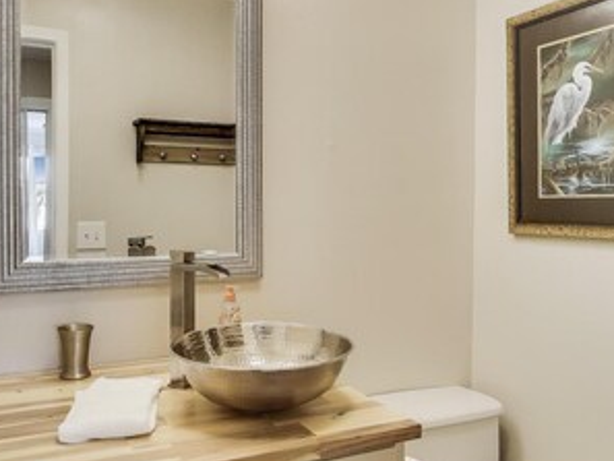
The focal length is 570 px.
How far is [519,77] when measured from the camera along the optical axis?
1841 mm

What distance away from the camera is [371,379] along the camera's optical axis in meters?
1.86

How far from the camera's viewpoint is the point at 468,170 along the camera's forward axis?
79.6 inches

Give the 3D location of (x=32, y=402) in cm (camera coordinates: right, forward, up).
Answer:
(-59, 120, -37)

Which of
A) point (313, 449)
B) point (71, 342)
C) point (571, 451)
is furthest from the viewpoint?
point (571, 451)

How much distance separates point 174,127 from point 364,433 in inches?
36.0

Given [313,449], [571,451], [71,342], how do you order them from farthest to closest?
[571,451] → [71,342] → [313,449]

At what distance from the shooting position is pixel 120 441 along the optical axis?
102cm

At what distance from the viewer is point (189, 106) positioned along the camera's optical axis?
1.54 m

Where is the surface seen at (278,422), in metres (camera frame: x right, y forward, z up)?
(-0.06, 1.11, -0.37)

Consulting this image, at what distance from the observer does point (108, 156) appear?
4.72 ft

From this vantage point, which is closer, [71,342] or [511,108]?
[71,342]

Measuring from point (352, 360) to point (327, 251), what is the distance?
361 mm

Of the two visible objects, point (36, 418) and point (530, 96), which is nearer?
point (36, 418)

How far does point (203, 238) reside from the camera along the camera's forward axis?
1575mm

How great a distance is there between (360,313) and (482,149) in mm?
713

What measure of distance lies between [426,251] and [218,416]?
3.39ft

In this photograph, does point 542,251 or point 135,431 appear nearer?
point 135,431

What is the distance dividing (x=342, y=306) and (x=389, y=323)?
19 cm

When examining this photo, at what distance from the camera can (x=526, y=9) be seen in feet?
5.98

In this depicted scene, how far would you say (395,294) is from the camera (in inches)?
74.6

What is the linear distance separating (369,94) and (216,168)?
1.87 feet

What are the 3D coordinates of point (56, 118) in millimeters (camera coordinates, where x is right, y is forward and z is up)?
(-631, 1376, 281)
